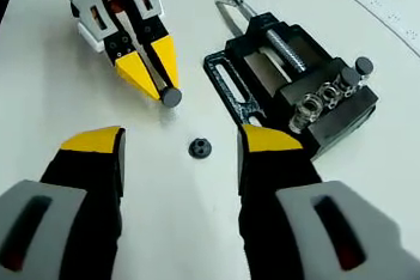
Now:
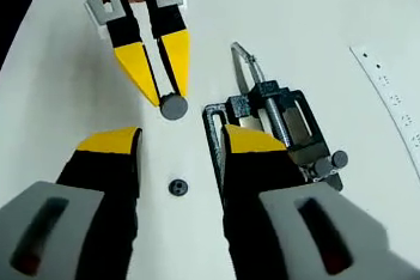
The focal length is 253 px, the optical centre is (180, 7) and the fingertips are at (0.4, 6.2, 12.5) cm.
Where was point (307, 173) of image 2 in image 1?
[336, 87]
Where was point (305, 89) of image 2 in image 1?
[302, 22]
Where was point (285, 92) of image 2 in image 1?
[283, 25]
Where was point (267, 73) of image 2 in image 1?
[258, 10]
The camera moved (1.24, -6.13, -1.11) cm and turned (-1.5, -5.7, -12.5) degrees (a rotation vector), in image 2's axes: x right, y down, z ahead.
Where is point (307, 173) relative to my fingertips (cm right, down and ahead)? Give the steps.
Match in image 1: (336, 87)
Lens distortion: too large to triangulate
Depth by eye ≈ 17.1 cm
Right of the camera ≈ 11.5 cm
Down from the camera ≈ 15.0 cm
Offset = (right, down, depth) - fingertips = (11.5, 15.0, 17.1) - (0.4, 6.2, 12.5) = (11.1, 8.8, 4.6) cm
Between the fingers? no
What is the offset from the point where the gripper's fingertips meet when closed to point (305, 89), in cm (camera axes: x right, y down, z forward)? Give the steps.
Match in image 1: (302, 22)
Lens distortion: too large to triangulate
Depth by eye ≈ 30.8 cm
Right of the camera ≈ 17.4 cm
Down from the camera ≈ 11.3 cm
Offset = (right, down, depth) - fingertips = (17.4, 11.3, 30.8) - (0.4, 6.2, 12.5) = (17.0, 5.1, 18.3) cm
Between the fingers? no
